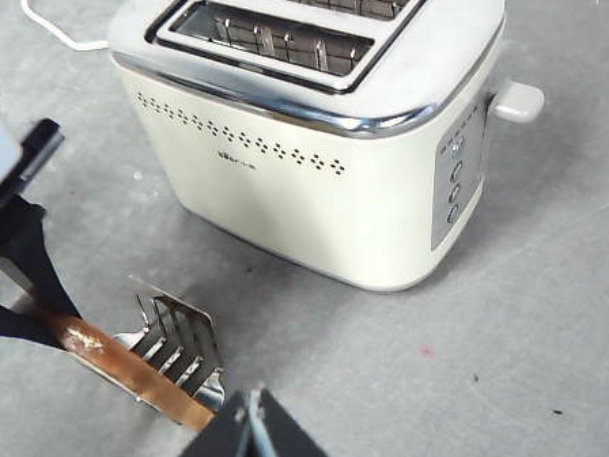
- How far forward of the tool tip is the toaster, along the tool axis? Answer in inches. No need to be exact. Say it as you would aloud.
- Ten inches.
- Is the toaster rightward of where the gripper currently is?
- Yep.
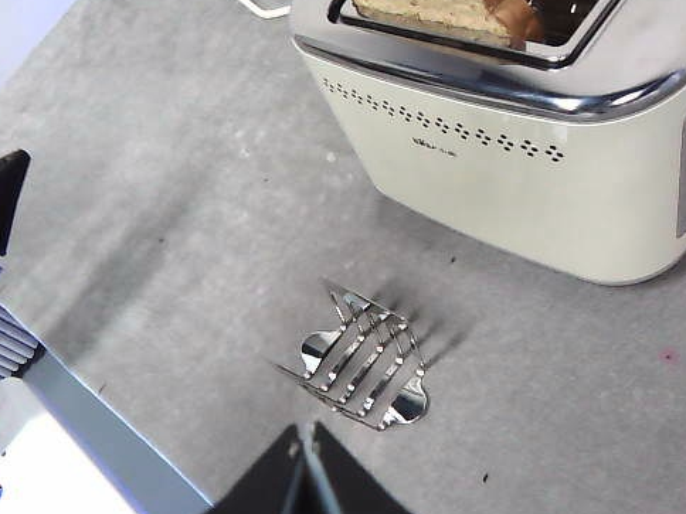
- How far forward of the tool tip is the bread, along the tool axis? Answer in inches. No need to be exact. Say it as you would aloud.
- Nine inches.
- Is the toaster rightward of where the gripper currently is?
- Yep.
